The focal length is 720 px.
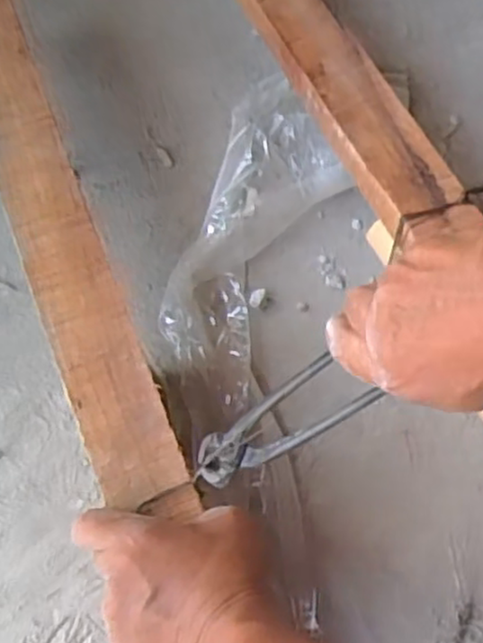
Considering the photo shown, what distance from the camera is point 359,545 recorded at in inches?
21.34

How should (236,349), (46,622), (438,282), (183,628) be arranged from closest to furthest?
(438,282) < (183,628) < (46,622) < (236,349)

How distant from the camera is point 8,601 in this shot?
1.715 feet

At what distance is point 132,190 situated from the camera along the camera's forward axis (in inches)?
25.13

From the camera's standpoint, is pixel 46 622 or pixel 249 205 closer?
pixel 46 622

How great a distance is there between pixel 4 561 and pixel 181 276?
0.841 feet

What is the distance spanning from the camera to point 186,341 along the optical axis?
585 mm

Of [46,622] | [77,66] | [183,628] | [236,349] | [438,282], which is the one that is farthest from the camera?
[77,66]

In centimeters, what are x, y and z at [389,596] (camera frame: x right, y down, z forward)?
(10.9, 20.3, 52.9)

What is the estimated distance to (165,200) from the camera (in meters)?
0.63

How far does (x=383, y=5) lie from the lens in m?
0.70

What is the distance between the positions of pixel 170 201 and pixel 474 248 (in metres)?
0.36

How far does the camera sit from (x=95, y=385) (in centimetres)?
47.1

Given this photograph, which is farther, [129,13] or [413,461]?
[129,13]

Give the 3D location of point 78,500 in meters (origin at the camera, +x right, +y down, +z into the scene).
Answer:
(-0.124, 0.136, 0.550)

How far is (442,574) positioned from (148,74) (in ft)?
1.64

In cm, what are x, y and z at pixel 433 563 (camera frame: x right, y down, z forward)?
(14.3, 18.0, 53.4)

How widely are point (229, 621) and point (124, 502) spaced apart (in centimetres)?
11.4

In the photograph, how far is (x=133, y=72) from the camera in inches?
26.59

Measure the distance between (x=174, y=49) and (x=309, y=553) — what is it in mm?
465

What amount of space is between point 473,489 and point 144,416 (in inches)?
10.12

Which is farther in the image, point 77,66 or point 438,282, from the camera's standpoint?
point 77,66

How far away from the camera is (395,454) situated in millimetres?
551
